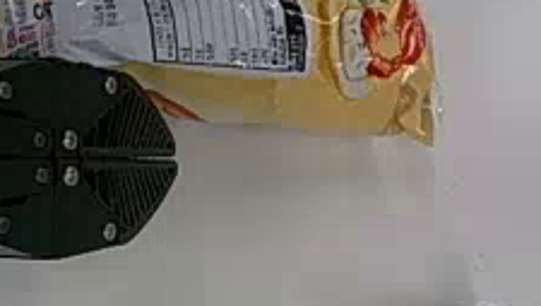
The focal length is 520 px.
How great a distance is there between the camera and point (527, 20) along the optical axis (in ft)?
1.530

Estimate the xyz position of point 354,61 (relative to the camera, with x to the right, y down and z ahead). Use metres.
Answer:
(0.039, -0.042, 0.237)

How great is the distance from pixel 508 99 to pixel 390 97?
201 mm

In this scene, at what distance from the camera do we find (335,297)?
0.269 m

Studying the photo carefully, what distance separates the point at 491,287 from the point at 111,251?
239 mm

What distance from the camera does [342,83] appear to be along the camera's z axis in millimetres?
237

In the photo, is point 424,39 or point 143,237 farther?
point 424,39

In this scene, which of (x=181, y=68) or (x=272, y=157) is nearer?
(x=181, y=68)

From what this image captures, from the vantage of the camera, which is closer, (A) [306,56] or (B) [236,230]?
(A) [306,56]

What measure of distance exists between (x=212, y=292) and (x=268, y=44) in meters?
0.113

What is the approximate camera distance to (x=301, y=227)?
0.274m

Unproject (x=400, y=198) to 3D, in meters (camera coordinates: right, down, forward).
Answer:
(0.080, 0.028, 0.314)

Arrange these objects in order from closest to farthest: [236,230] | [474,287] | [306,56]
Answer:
[306,56] < [236,230] < [474,287]

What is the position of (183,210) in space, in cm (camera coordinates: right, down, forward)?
(-3.9, 2.7, 24.6)

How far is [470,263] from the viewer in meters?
0.326

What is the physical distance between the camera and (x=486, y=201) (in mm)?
353

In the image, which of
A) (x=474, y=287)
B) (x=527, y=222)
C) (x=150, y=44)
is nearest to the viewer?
(x=150, y=44)

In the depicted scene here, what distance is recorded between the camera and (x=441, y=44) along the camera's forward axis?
38.7cm

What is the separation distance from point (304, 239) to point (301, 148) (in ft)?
0.168

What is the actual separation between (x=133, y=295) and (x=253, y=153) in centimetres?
9.1

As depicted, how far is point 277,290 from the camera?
0.837 ft

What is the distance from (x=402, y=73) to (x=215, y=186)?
11.0 centimetres

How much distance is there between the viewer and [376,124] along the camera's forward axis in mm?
264
